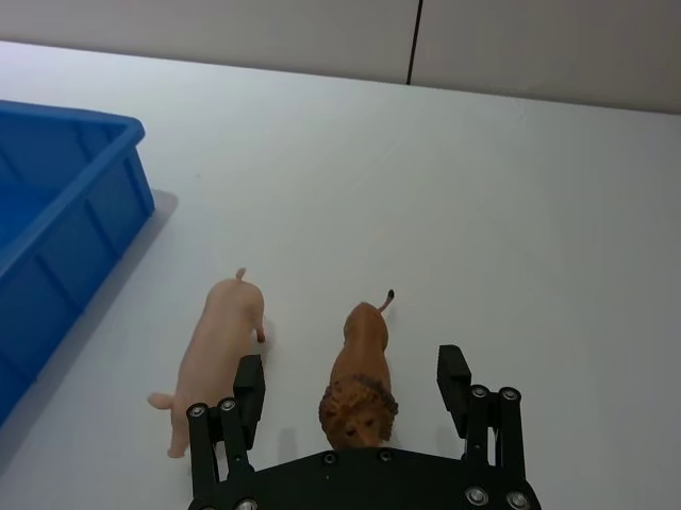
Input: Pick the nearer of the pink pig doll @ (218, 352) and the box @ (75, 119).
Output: pink pig doll
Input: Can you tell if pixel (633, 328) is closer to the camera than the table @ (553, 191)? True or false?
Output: True.
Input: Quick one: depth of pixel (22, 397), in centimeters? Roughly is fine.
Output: 23
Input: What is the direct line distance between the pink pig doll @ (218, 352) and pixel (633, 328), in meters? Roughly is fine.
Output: 0.26
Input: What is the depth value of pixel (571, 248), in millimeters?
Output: 321
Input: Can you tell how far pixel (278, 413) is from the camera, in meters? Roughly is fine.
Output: 0.23
